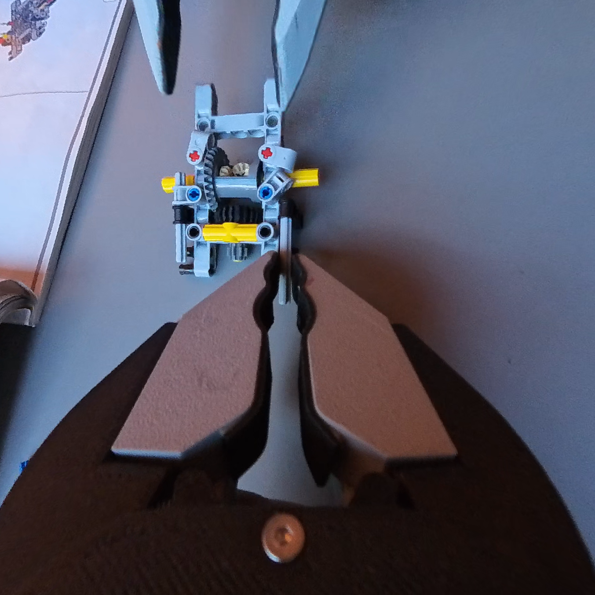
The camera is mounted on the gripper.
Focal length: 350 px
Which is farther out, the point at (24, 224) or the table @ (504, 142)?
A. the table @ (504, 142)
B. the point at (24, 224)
B. the point at (24, 224)
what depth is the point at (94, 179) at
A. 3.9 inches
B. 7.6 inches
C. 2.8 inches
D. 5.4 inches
B. 7.6 inches
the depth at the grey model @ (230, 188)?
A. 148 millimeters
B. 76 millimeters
A. 148 millimeters
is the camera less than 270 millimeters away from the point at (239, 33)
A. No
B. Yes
B. Yes
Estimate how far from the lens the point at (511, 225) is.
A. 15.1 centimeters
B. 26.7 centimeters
A. 15.1 centimeters
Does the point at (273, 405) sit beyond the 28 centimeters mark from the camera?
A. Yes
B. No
B. No
